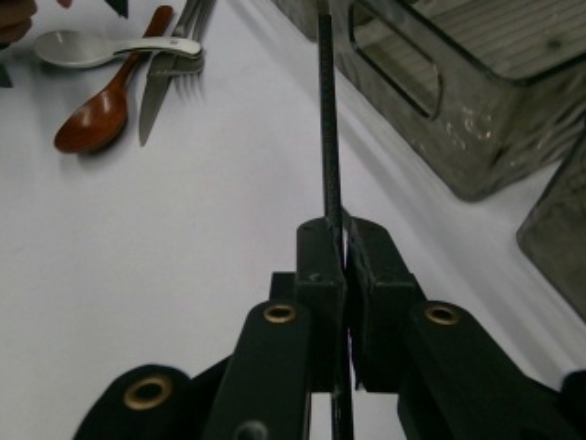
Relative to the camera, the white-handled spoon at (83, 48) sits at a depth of 0.325 m.
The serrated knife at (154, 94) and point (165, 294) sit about 0.164 m from each other.
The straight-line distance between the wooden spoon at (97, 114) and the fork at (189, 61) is 0.082 m.
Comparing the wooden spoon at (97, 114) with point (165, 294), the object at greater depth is the wooden spoon at (97, 114).
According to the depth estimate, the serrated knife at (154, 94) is 0.295 m from the camera.
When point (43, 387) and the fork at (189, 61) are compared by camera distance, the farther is the fork at (189, 61).
